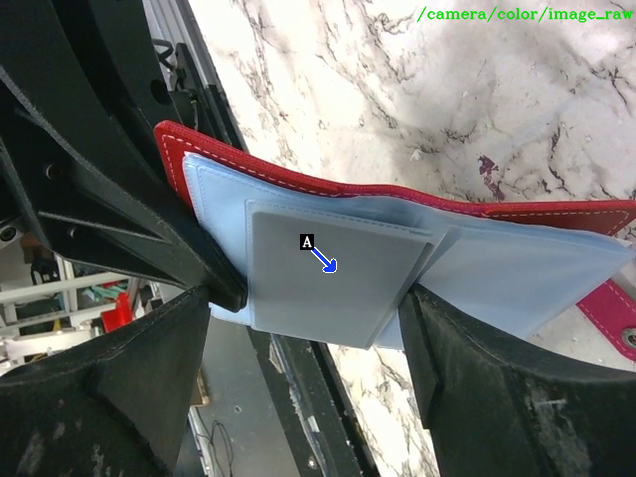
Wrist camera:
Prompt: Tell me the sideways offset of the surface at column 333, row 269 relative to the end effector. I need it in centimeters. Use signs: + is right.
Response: 1.0

